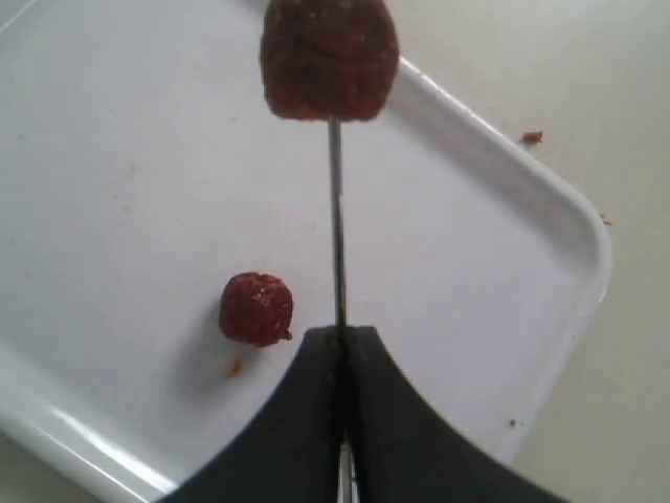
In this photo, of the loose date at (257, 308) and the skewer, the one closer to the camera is the loose date.
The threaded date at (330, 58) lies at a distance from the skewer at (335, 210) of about 4.6 in.
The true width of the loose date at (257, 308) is 1.0 in.
